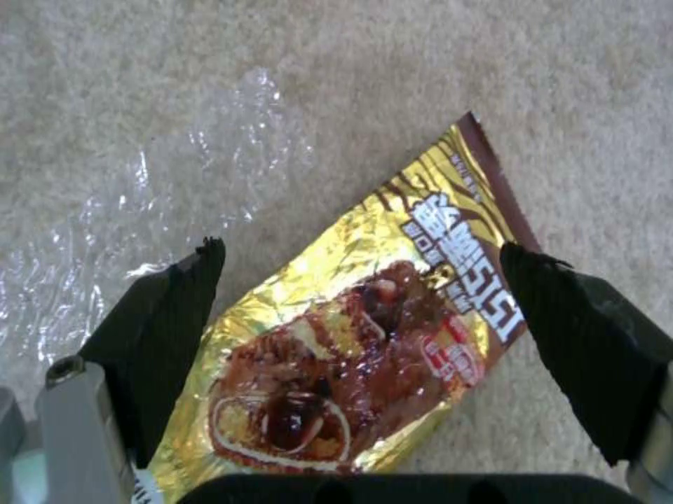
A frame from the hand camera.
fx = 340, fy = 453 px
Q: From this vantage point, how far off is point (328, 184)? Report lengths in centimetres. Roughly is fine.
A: 17 centimetres or so.
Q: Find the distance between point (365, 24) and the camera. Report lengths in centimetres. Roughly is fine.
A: 19 centimetres or so.
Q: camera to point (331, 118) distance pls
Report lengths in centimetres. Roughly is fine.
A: The camera is 17 centimetres from point (331, 118).
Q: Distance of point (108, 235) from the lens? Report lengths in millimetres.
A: Point (108, 235) sits about 145 millimetres away.
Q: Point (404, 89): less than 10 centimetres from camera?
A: No.
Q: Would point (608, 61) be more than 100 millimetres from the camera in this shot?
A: Yes.
